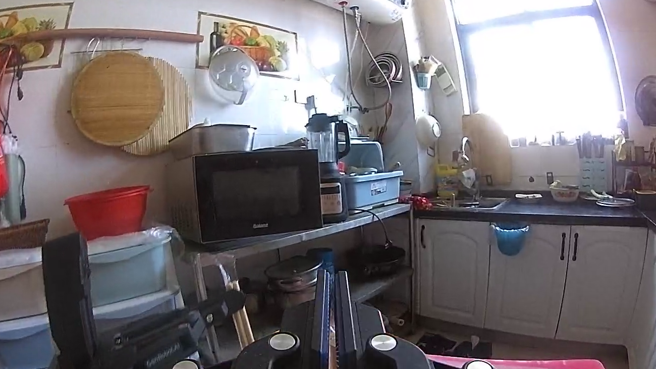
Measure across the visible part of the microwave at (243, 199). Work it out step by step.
Physical size ≈ 25.4 cm
Edges: (240, 152), (247, 237)
Size in pixels = √((247 - 240)² + (237 - 152)²) = 85 px
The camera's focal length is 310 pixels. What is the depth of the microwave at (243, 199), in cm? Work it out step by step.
Depth = focal length × physical size / size in pixels = 310 × 25.4 / 85 = 92.6 cm
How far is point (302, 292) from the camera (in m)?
1.11
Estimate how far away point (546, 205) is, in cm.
130.5
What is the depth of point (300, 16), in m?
1.54
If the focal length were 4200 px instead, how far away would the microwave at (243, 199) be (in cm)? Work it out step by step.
Depth = focal length × physical size / size in pixels = 4200 × 25.4 / 85 = 1255.1 cm
